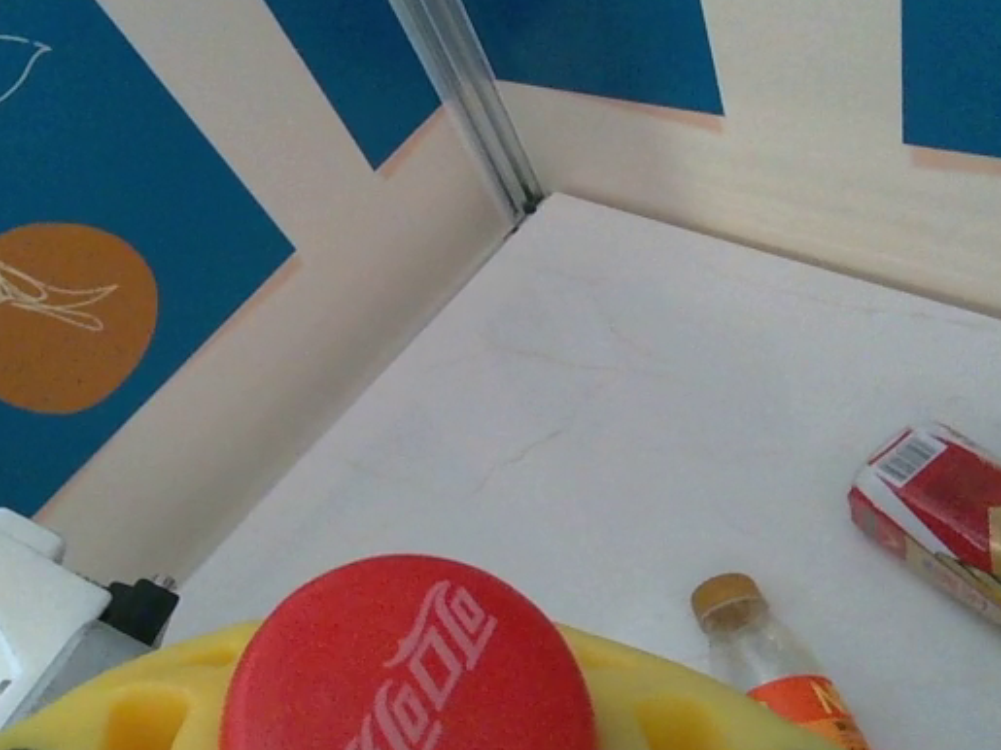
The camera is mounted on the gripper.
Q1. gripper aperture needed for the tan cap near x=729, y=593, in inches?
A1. Around 1.6 inches.

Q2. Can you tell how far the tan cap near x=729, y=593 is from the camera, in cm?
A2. Around 44.9 centimetres.

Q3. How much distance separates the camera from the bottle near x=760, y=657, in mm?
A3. Around 422 millimetres.

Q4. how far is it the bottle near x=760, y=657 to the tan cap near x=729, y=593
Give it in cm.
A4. Around 4.0 centimetres.

